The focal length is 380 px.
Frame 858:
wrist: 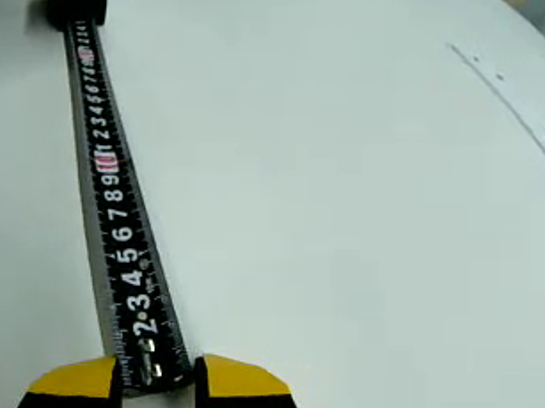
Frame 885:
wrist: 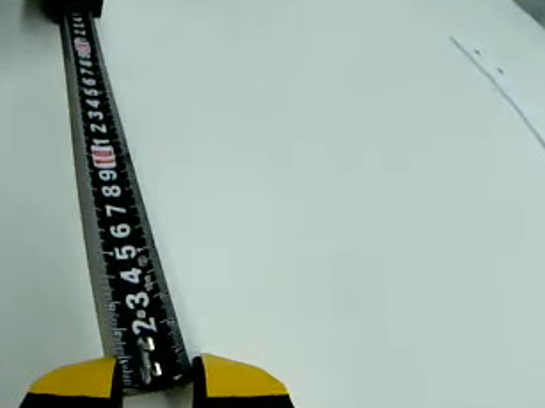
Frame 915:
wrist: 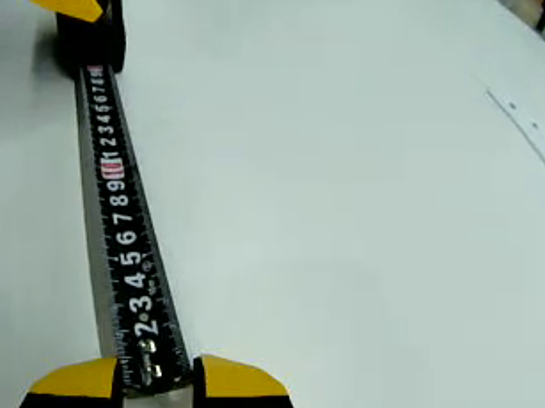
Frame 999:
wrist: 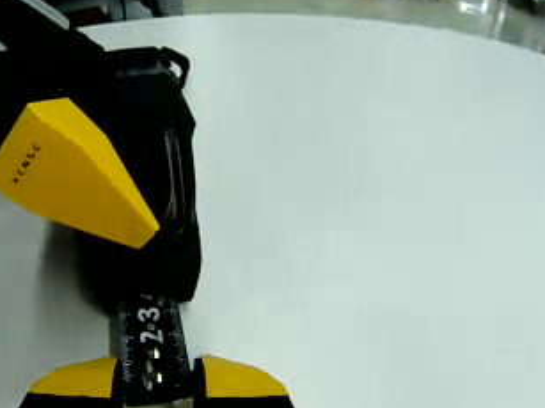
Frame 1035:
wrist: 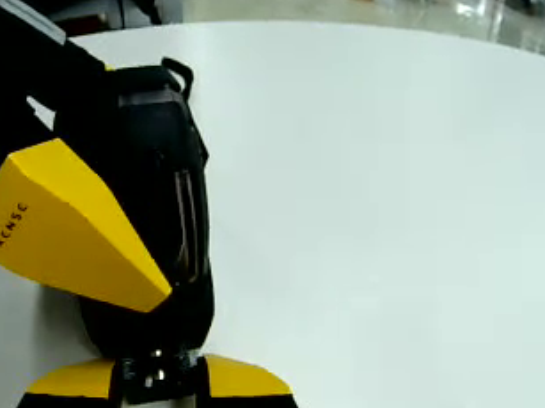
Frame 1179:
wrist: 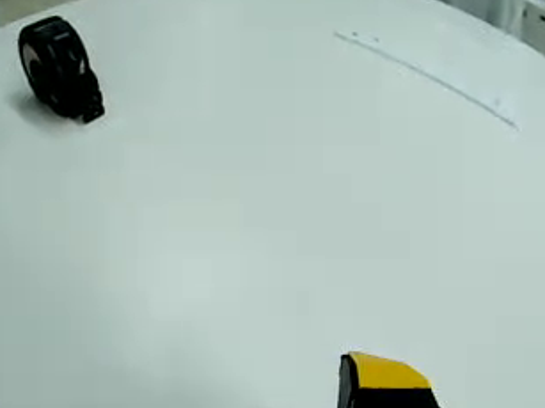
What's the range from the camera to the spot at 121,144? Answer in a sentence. The spot at 121,144 is at a depth of 27.4 centimeters.
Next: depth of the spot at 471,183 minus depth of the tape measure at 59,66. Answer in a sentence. Behind the tape measure at 59,66, at a greater camera distance, sits the spot at 471,183, by 5.1 centimeters.
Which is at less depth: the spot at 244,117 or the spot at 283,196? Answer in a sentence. Between the spot at 244,117 and the spot at 283,196, the lens is nearest to the spot at 283,196.
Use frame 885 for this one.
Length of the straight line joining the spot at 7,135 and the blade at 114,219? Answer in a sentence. The vector from the spot at 7,135 to the blade at 114,219 has a length of 8.3 centimeters.
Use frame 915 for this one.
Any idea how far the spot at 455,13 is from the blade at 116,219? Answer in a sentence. The distance separating the spot at 455,13 and the blade at 116,219 is roughly 59.0 centimeters.
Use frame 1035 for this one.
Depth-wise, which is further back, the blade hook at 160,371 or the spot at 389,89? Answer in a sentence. Measured from the camera, the farther of the blade hook at 160,371 and the spot at 389,89 is the spot at 389,89.
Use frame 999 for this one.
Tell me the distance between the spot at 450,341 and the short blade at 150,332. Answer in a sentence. The distance from the spot at 450,341 to the short blade at 150,332 is 13.4 centimeters.
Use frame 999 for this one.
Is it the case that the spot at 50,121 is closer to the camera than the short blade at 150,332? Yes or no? yes
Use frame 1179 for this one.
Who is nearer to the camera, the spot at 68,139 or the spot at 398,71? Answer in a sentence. Looking at the spot at 68,139 and the spot at 398,71, the camera sits closer to the spot at 68,139.
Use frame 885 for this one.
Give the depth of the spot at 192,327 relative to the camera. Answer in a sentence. The distance between the lens and the spot at 192,327 is 13.6 centimeters.
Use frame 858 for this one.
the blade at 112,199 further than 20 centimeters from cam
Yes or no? no
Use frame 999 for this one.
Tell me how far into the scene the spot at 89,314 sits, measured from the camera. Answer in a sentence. The spot at 89,314 lies at roughly 13.7 centimeters from the camera.
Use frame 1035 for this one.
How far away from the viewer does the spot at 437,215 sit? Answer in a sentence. The distance between the lens and the spot at 437,215 is 21.0 centimeters.
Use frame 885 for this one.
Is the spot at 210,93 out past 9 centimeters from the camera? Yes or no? yes
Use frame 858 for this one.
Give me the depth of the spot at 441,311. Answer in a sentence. The scene depth at the spot at 441,311 is 17.5 centimeters.
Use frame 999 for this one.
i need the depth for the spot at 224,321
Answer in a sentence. Looking through the camera, the spot at 224,321 is about 14.7 centimeters away.
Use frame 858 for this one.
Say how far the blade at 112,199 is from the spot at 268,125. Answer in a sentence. As the crow flies, the blade at 112,199 to the spot at 268,125 is 10.2 centimeters.
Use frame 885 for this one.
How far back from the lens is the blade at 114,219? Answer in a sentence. Seen from the camera, the blade at 114,219 lies at a depth of 13.8 centimeters.
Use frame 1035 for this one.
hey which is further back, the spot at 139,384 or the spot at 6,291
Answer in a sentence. Of the spot at 139,384 and the spot at 6,291, the one sitting further away is the spot at 6,291.
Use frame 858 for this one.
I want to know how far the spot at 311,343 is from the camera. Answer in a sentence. From the lens, the spot at 311,343 is about 14.9 centimeters away.
